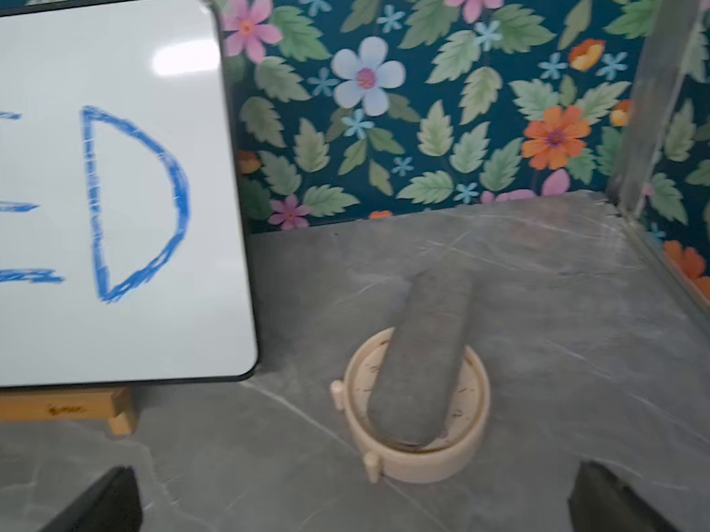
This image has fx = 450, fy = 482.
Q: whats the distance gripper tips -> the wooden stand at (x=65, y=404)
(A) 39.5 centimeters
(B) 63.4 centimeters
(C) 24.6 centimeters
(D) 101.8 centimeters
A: A
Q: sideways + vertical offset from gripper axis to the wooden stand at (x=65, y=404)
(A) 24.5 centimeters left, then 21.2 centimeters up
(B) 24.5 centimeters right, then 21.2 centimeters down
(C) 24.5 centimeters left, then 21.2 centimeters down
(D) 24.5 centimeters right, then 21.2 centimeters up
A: C
